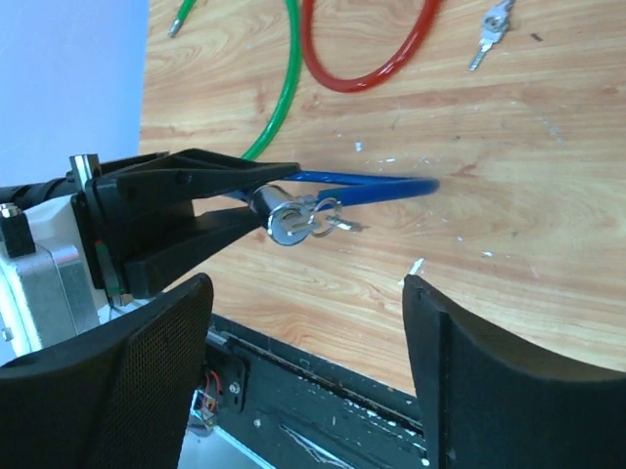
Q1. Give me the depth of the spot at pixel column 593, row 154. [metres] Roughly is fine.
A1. Roughly 0.29 metres from the viewpoint.

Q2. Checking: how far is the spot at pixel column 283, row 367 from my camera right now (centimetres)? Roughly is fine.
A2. The camera is 49 centimetres from the spot at pixel column 283, row 367.

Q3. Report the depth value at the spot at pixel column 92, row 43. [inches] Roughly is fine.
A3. Its depth is about 28 inches.

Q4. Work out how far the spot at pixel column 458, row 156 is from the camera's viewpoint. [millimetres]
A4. Close to 351 millimetres.

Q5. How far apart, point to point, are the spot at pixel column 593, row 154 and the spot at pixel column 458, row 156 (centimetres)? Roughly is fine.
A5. I get 10 centimetres.

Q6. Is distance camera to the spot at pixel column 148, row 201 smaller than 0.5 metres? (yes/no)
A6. Yes

